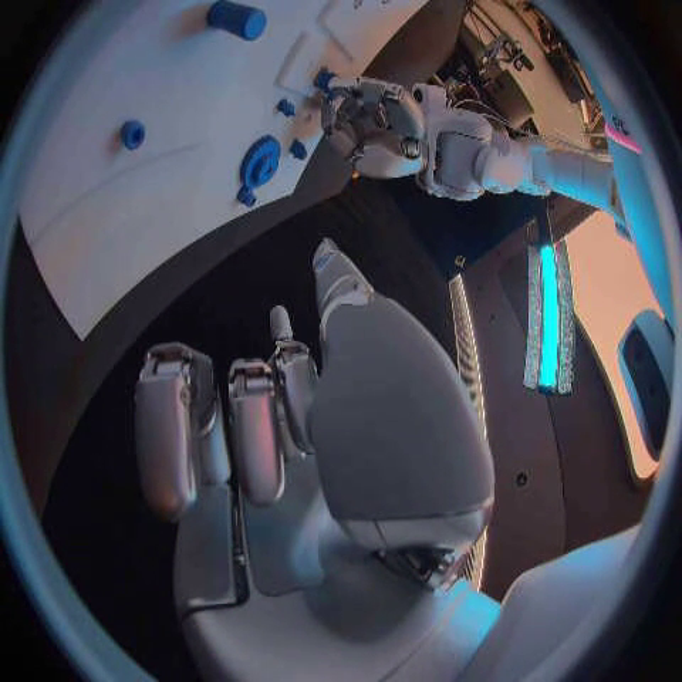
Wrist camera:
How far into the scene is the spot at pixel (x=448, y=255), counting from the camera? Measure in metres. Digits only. 2.09
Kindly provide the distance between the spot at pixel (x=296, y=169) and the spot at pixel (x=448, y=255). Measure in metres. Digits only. 2.42
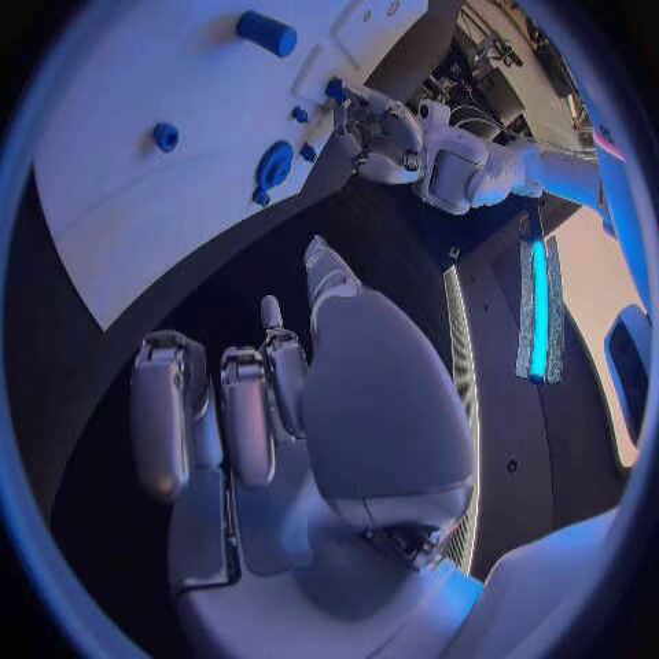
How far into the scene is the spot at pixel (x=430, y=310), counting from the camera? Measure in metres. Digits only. 1.58
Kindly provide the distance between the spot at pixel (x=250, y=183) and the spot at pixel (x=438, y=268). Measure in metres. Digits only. 2.59
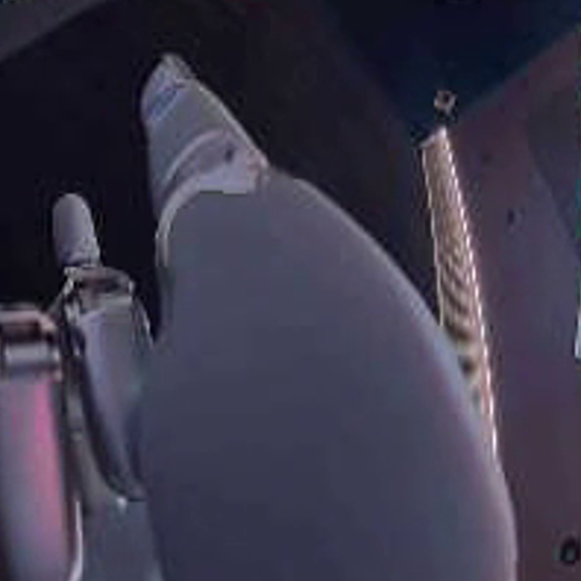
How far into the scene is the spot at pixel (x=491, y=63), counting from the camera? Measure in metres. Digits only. 2.22
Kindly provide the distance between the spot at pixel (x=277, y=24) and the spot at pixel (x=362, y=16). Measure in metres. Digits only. 0.89
